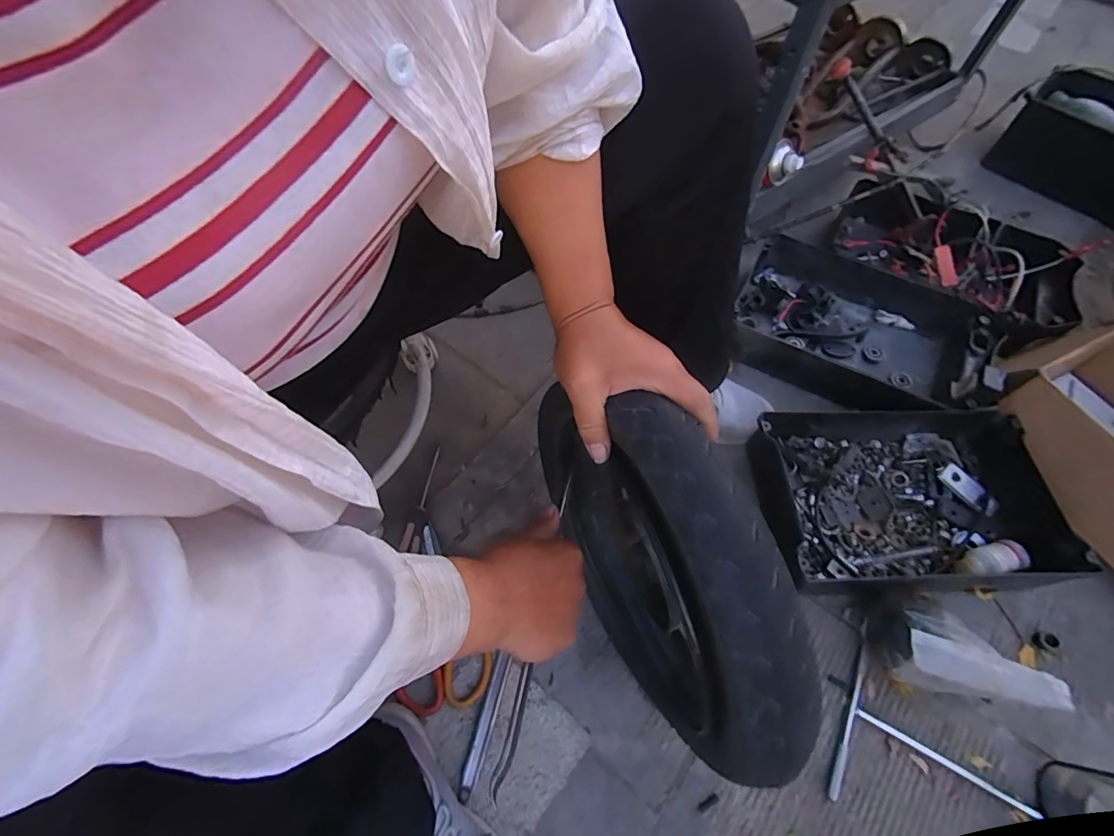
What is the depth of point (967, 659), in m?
0.479
